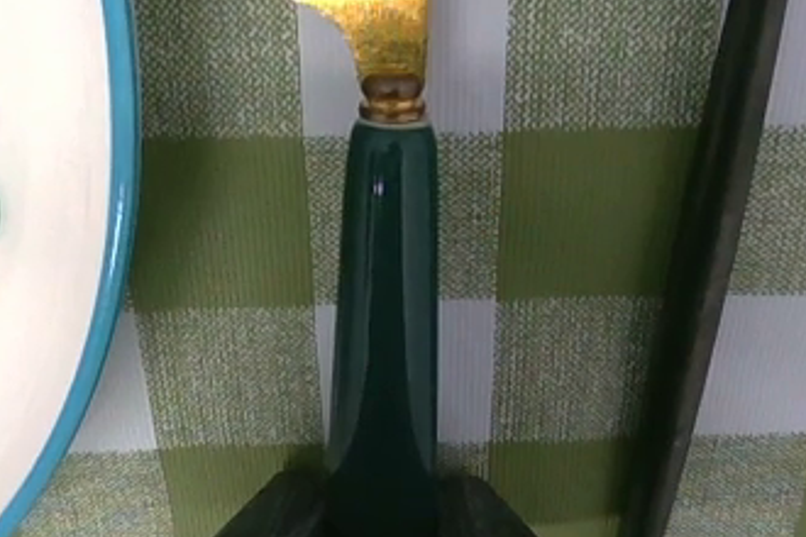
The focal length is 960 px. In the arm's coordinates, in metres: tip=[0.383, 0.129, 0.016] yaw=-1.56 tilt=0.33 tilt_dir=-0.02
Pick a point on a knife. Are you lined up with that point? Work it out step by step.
Knife: pixel (382, 357)
Where the gripper would land: (375, 493)
Error right in the image ≈ 0.001 m
Error up in the image ≈ 0.034 m
Image right, in the arm's axes = (cos(yaw), sin(yaw)) = (cos(-1.56), sin(-1.56)) = (0.011, -1.000)
Image up, in the arm's axes = (-sin(yaw), cos(yaw)) = (1.000, 0.011)
Move = error right * image right + error up * image up = 0.001 * (0.011, -1.000) + 0.034 * (1.000, 0.011) = (0.034, -0.001) m
New position = tip + move = (0.383, 0.129) + (0.034, -0.001) = (0.417, 0.128) m
Distance to move = sqrt(0.034^2 + (-0.001)^2) = 0.034 m
Lined up (within 0.02 m)? 0.034 >= 0.02, so no
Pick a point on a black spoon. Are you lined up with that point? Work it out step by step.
Black spoon: pixel (729, 186)
Where the gripper would land: (375, 493)
Error right in the image ≈ 0.044 m
Error up in the image ≈ 0.053 m
Image right, in the arm's axes = (cos(yaw), sin(yaw)) = (cos(-1.56), sin(-1.56)) = (0.011, -1.000)
Image up, in the arm's axes = (-sin(yaw), cos(yaw)) = (1.000, 0.011)
Move = error right * image right + error up * image up = 0.044 * (0.011, -1.000) + 0.053 * (1.000, 0.011) = (0.053, -0.043) m
New position = tip + move = (0.383, 0.129) + (0.053, -0.043) = (0.436, 0.086) m
Distance to move = sqrt(0.053^2 + (-0.043)^2) = 0.068 m
Lined up (within 0.02 m)? 0.068 >= 0.02, so no
